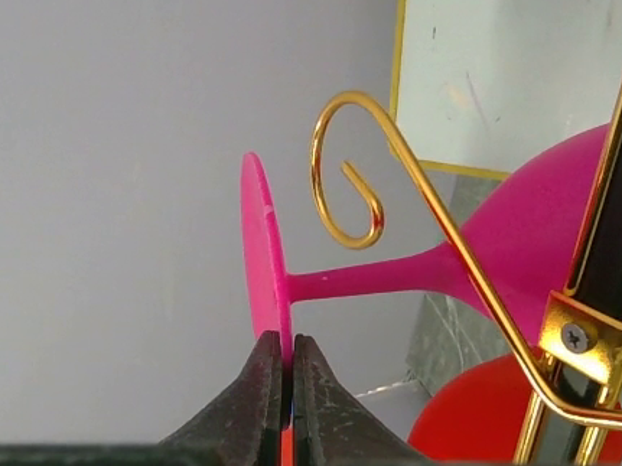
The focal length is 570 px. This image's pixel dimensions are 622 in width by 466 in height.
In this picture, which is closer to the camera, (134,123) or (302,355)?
(302,355)

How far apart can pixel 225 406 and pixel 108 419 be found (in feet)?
1.757

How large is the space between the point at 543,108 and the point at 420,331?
1.228ft

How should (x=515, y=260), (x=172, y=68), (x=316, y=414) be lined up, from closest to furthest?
(x=316, y=414) < (x=515, y=260) < (x=172, y=68)

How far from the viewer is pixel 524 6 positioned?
36.8 centimetres

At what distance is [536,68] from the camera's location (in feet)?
1.227

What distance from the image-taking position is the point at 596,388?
12.5 cm

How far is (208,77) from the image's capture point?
0.437 meters

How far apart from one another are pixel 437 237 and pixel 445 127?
0.239 metres

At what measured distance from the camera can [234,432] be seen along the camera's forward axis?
81mm

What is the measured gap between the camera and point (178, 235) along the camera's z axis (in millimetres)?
496

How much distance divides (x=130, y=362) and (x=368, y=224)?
275 millimetres

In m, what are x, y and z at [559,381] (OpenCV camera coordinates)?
(0.059, 0.036, 0.134)

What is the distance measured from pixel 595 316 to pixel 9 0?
381 mm

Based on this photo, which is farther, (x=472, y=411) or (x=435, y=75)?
(x=435, y=75)

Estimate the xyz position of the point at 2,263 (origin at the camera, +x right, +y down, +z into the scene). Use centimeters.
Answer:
(-24.4, 2.4, 43.8)

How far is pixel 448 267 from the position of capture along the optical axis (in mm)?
152

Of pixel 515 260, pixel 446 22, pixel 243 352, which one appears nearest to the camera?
pixel 515 260

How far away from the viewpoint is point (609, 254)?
121 mm

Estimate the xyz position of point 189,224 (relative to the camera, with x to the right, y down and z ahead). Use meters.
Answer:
(-0.106, -0.007, 0.495)

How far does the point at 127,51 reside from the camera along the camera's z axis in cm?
40.3

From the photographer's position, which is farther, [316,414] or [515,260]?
[515,260]

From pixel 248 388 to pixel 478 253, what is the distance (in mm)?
79
